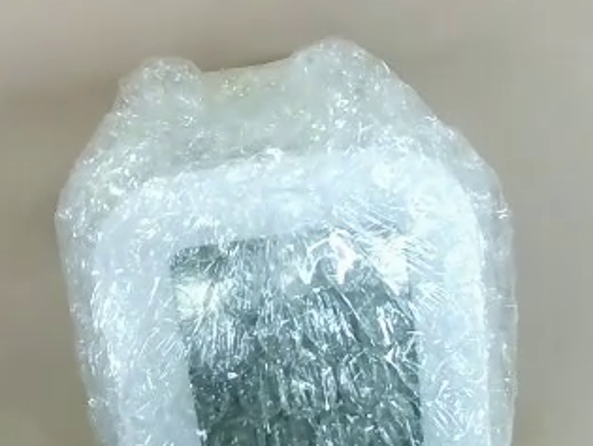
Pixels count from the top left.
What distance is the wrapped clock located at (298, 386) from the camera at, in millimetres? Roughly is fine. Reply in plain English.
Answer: 115 mm, roughly.
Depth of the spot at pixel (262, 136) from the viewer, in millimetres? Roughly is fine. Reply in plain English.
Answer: It's roughly 111 mm from the lens.
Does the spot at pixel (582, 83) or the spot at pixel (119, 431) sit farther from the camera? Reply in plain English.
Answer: That's the spot at pixel (582, 83).
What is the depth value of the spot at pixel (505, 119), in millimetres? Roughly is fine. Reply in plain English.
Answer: Approximately 168 mm.
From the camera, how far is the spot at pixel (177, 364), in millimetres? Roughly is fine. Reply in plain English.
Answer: It's about 113 mm away.
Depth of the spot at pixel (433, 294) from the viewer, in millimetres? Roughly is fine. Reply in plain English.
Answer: About 117 mm.
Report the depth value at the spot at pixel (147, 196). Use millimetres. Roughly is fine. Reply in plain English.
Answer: Around 106 mm.
